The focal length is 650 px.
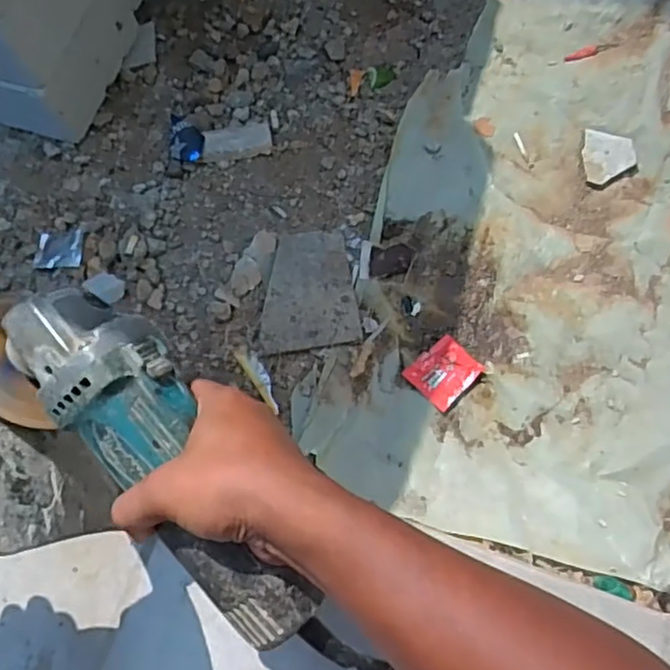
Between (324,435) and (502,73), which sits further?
(502,73)

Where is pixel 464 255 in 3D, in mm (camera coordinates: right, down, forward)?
(156, -96, 775)

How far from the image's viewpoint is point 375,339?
74.2 centimetres

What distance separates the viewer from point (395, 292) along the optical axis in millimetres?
762

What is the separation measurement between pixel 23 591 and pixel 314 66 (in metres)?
0.710

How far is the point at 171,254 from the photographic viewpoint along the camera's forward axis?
0.788 meters

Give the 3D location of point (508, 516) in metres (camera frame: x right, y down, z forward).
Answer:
(0.176, 0.185, 0.656)

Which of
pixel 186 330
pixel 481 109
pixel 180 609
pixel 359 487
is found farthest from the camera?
pixel 481 109

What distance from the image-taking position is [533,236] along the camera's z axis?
2.500 ft

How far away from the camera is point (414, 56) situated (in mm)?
868

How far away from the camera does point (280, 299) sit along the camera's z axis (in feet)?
2.460

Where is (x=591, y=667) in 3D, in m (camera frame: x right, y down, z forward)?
(0.108, 0.141, 0.272)

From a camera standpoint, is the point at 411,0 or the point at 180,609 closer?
the point at 180,609

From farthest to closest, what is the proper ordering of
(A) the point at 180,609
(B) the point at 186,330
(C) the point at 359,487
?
(B) the point at 186,330, (C) the point at 359,487, (A) the point at 180,609

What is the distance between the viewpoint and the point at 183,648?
0.500 m

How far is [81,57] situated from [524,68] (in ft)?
1.845

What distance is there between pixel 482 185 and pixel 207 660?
58.4 centimetres

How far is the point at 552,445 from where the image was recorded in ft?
2.285

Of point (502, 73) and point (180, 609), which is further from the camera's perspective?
point (502, 73)

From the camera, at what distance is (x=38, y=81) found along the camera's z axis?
2.402ft

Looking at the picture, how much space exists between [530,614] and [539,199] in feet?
1.977

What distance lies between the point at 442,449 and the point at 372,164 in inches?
14.37

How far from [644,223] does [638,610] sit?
464 mm
